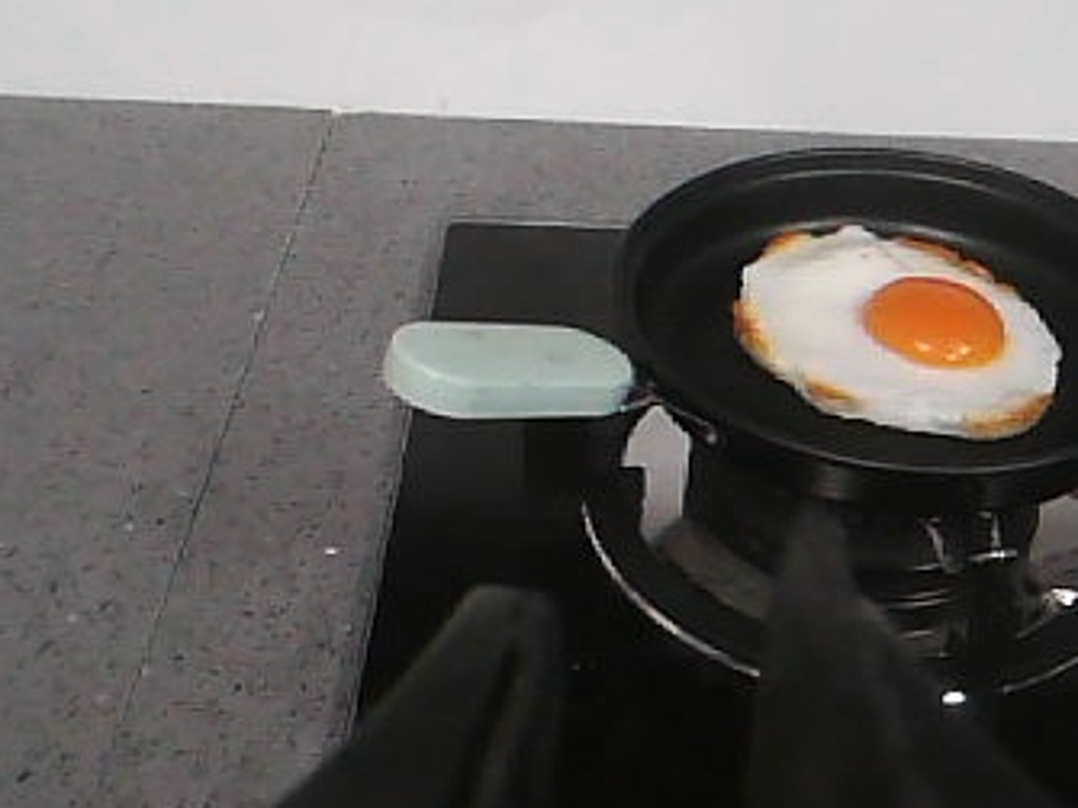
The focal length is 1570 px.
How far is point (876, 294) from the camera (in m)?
0.465
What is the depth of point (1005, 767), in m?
0.094
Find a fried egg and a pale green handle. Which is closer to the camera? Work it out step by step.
Fried egg: pixel (892, 333), depth ≈ 45.0 cm
Pale green handle: pixel (448, 365), depth ≈ 35.8 cm
Comparison: 35.8 < 45.0
Closer: pale green handle
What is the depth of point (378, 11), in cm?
68.3
